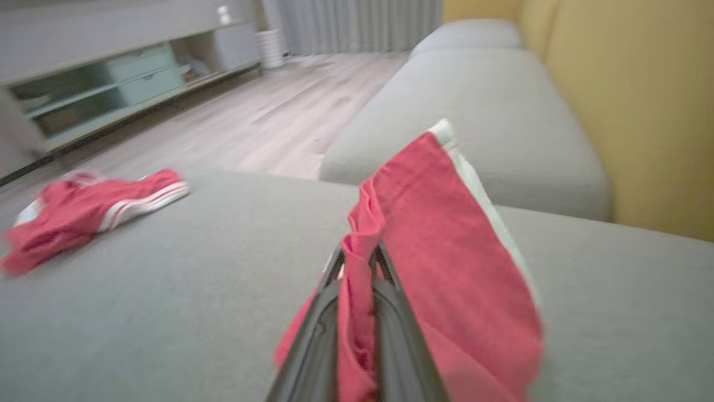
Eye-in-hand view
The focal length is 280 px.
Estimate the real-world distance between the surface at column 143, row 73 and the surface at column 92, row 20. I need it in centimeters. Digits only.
51.5

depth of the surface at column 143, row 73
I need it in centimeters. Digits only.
180.6

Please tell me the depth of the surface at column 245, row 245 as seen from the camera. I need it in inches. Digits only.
12.9

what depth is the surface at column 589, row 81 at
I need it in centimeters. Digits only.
65.4

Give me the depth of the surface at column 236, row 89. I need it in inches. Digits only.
101.3

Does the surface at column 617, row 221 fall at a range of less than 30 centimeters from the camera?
Nope.

